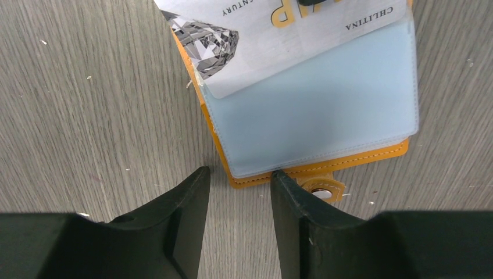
- How far ahead along the tool axis is the white VIP card from the TCP? In cm, please. Leave out the unit.
= 1.9
- what's the side-to-side gap from the fingers to the white VIP card
In cm, please.
= right: 0.5
